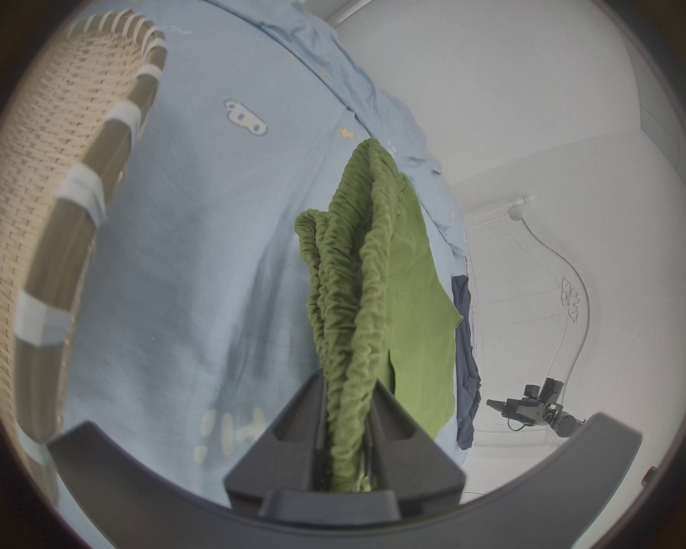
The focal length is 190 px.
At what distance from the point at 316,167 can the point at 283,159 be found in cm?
4.5

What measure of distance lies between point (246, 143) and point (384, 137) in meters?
0.377

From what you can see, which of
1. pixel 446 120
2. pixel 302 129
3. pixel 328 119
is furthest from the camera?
pixel 446 120

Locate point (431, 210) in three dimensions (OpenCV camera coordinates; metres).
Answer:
(0.285, -0.208, 0.547)

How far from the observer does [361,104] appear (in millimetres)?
323

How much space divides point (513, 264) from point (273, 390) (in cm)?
124.4

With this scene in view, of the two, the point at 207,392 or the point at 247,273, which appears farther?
the point at 247,273

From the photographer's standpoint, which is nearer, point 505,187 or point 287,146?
point 287,146

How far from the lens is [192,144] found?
0.312ft

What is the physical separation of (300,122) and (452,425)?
0.757m

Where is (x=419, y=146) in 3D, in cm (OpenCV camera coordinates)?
(24.0, -40.3, 48.4)

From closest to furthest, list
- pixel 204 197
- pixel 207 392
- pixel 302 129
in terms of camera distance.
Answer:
pixel 207 392 → pixel 204 197 → pixel 302 129

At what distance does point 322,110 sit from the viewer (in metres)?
0.235

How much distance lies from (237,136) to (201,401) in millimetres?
198

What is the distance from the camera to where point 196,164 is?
0.321ft

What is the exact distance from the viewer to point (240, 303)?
0.106m

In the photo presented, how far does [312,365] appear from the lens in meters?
0.136

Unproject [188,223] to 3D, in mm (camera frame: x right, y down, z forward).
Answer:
(-95, -32, 91)

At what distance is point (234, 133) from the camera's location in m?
0.123

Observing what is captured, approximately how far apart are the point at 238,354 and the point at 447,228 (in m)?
0.723

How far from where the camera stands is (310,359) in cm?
13.6

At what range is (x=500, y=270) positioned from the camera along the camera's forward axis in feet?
2.842
